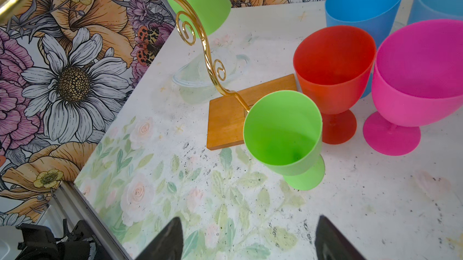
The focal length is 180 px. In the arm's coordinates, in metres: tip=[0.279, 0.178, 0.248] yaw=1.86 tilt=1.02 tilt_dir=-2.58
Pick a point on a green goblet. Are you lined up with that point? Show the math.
Green goblet: pixel (282, 129)
Spot straight below the gripper: (308, 228)
Offset right in the picture ≈ -0.004 m
Offset up in the picture ≈ 0.113 m
Picture right, in the arm's axes = (cos(yaw), sin(yaw)) = (cos(1.86), sin(1.86)) = (-0.285, 0.958)
Picture up, in the arm's axes = (-sin(yaw), cos(yaw)) = (-0.958, -0.285)
Move = offset right × picture right + offset up × picture up = -0.004 × (-0.285, 0.958) + 0.113 × (-0.958, -0.285) = (-0.107, -0.036) m
New position = tip + move = (0.279, 0.178) + (-0.107, -0.036) = (0.172, 0.142) m
Length of the move = √((-0.107)² + (-0.036)²) = 0.113 m
Lined up (within 0.02 m)? 0.113 ≥ 0.02, so no
